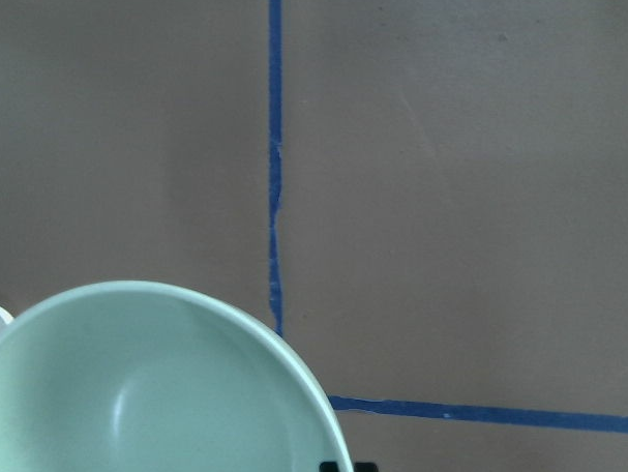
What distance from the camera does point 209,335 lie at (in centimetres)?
18.8

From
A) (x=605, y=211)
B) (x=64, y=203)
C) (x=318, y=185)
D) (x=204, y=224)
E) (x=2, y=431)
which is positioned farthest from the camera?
(x=64, y=203)

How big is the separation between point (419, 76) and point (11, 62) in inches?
13.73

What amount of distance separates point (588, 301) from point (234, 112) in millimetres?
266

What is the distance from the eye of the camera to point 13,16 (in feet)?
1.351

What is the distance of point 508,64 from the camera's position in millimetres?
302

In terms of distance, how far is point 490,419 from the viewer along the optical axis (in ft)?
0.983

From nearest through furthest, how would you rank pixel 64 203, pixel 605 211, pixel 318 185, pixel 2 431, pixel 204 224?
pixel 2 431 → pixel 605 211 → pixel 318 185 → pixel 204 224 → pixel 64 203

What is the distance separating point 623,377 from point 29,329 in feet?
1.016

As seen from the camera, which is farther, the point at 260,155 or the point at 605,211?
the point at 260,155

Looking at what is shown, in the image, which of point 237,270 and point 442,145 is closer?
point 442,145

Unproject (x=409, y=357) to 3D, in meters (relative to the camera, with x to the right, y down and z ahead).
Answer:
(0.062, 0.079, 0.314)

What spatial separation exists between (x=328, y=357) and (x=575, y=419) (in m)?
0.154

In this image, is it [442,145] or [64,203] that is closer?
[442,145]

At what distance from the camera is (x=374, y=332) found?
32.0 centimetres

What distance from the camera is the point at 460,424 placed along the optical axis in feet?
0.997

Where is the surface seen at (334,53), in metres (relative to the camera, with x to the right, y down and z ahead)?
(0.014, -0.127, 0.333)

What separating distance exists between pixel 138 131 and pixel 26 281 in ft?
0.528

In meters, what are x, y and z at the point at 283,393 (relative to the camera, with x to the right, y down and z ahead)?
(-0.012, 0.061, 0.185)

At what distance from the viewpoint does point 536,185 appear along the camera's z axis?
29.6 centimetres

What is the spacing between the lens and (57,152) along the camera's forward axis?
1.296ft

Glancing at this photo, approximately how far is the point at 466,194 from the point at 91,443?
0.246 meters

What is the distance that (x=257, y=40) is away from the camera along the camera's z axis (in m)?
0.349
